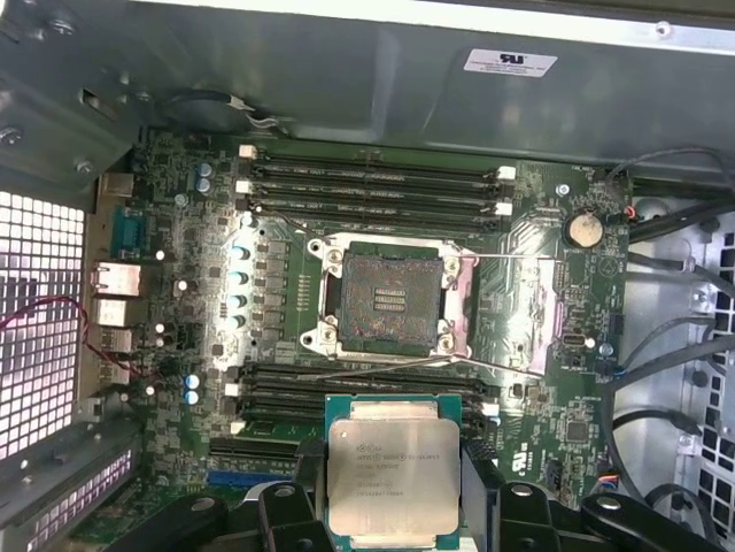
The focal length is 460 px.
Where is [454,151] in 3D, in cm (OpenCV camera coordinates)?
(5.2, -7.8, 27.3)

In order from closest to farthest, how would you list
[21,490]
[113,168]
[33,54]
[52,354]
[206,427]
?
[33,54]
[21,490]
[52,354]
[113,168]
[206,427]

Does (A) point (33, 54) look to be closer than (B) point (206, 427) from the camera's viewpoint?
Yes

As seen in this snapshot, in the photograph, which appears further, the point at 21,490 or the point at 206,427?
the point at 206,427

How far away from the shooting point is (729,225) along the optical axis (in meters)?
0.28

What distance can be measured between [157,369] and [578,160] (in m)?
0.28

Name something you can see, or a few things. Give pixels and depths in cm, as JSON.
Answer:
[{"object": "bare square socket", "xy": [393, 301], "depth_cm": 27.3}, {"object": "cpu", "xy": [393, 476], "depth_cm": 14.4}, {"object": "green motherboard", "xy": [173, 289], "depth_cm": 27.3}]

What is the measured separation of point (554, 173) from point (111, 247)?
266 millimetres

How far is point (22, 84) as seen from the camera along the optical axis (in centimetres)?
15.0

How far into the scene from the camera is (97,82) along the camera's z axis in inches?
7.40

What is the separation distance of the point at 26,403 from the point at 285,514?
175 mm

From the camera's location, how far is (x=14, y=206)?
0.19m

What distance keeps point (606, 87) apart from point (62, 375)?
0.922 feet

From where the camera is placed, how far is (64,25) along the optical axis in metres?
0.16

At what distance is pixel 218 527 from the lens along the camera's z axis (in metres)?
0.10

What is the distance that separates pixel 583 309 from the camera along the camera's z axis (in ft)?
0.92

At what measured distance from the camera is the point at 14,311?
0.627ft

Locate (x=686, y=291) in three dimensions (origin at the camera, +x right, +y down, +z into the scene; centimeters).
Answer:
(20.8, 0.6, 29.3)
